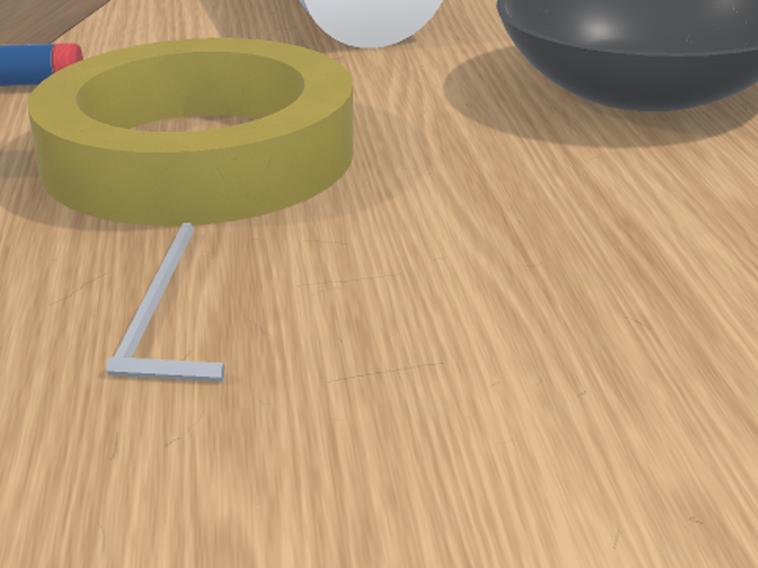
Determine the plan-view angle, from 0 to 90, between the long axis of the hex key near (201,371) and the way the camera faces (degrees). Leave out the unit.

5

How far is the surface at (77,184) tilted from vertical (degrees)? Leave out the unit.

0

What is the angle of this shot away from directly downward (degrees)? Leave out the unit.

61

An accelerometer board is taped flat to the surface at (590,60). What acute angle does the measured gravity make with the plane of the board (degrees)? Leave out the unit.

27

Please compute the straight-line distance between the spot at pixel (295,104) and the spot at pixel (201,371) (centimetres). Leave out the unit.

12.4

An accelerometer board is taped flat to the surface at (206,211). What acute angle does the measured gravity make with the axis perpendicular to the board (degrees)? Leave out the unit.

90

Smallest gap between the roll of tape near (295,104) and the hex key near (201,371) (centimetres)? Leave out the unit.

0.6

